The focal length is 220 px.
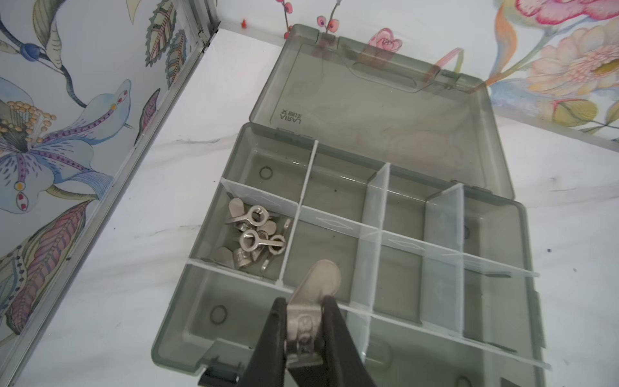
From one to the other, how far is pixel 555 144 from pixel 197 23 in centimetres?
56.5

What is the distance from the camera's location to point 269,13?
1.081 ft

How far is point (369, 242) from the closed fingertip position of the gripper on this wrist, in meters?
0.123

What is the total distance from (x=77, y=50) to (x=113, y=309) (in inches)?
9.24

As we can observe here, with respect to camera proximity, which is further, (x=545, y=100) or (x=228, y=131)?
(x=545, y=100)

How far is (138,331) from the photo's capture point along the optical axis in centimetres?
19.6

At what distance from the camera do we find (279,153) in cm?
25.6

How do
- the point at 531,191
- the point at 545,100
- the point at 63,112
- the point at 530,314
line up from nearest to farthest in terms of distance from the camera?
the point at 530,314
the point at 63,112
the point at 531,191
the point at 545,100

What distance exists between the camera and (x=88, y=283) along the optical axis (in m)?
0.204

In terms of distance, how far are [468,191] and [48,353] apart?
41.1cm

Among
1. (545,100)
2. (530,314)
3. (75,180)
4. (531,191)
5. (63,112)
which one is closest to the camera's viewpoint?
(530,314)

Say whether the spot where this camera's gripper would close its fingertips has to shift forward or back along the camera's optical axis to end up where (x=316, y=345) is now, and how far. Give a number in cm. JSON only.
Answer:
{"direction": "back", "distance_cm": 2.6}

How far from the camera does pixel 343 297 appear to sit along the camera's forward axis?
8.63 inches

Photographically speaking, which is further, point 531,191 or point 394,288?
point 531,191

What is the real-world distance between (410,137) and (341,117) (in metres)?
0.095

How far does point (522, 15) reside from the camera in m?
0.257

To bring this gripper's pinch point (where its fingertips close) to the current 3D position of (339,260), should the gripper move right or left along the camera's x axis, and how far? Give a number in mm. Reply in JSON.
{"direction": "right", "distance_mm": 36}

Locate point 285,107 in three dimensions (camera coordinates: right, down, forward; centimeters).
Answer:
(-2.5, -9.2, 26.7)

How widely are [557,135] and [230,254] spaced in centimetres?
48.0

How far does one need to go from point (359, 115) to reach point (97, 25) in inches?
11.83

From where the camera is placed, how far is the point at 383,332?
0.213 meters

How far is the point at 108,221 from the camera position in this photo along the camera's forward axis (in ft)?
0.733

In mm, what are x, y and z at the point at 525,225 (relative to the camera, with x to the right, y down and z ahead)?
(215, 34, 213)

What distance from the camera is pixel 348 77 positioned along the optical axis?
31.3 centimetres

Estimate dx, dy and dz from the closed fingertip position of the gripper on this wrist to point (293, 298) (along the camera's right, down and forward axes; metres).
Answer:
(-0.005, -0.006, 0.000)

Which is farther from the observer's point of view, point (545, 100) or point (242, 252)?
point (545, 100)

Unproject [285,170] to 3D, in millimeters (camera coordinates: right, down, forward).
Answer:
(-24, -20, 258)
